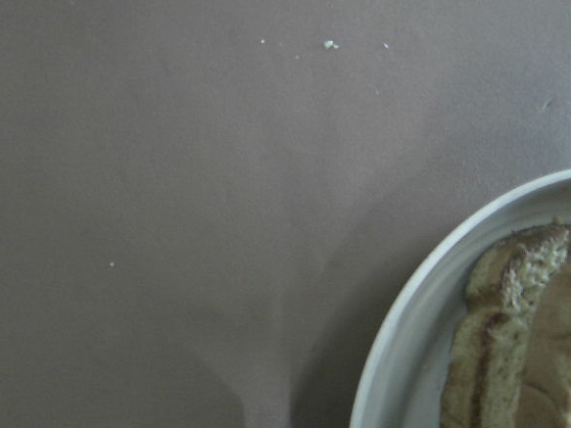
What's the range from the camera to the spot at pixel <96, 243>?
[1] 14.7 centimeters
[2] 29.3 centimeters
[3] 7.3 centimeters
1
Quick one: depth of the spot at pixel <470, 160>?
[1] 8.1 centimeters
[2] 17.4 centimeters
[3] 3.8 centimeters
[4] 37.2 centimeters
2
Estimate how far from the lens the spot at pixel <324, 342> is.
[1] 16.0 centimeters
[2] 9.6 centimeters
1
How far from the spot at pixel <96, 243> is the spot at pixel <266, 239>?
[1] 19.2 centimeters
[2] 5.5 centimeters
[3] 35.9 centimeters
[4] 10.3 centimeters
2
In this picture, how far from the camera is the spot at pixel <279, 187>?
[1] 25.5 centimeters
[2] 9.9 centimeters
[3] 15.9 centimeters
3
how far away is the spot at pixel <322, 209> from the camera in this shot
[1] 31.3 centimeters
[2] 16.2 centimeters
2
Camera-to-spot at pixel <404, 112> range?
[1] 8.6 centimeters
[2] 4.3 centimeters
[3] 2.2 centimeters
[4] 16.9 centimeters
4
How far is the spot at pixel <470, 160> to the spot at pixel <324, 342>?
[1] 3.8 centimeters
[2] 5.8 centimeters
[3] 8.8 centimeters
3
